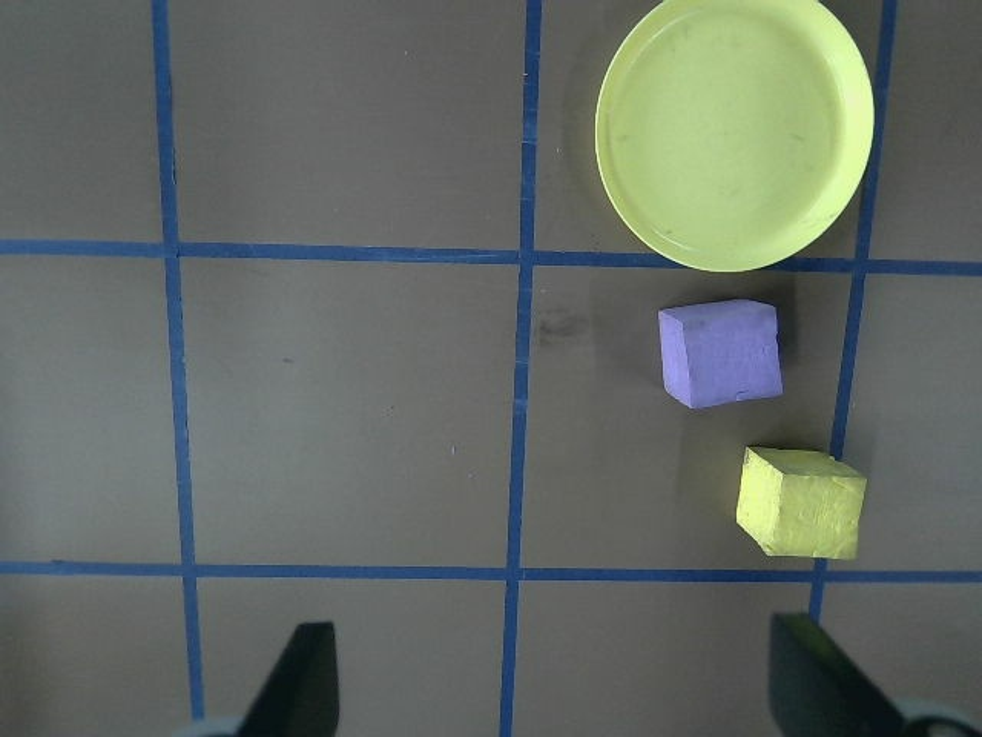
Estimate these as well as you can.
**How far should the jaws open to grab the purple block at x=717, y=344 in millimetres? A rough figure will do.**
It measures about 75 millimetres.

**200 millimetres of clearance, enough for the yellow block at x=800, y=505? (Y/N)**
Y.

**Let me check the distance from the purple block at x=717, y=344 to the yellow block at x=800, y=505. (Unit: millimetres) A rough figure will do.**
Straight line: 125 millimetres.

**depth from camera for the purple block at x=717, y=344
(Unit: millimetres) A rough figure will do.**
Roughly 451 millimetres.

**Say the depth of the yellow block at x=800, y=505. (Unit: millimetres) A rough figure will do.**
472 millimetres.

